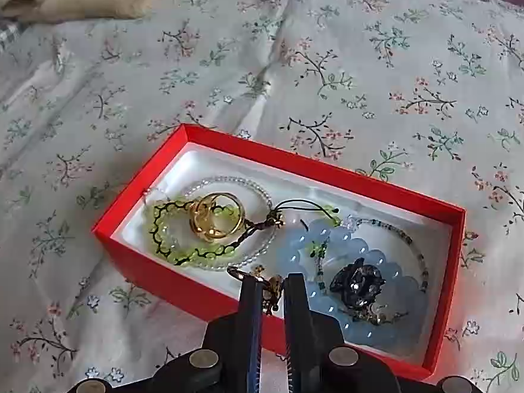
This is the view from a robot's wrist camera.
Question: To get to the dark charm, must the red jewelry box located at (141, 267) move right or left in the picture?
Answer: right

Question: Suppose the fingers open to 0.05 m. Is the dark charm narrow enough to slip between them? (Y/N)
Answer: Y

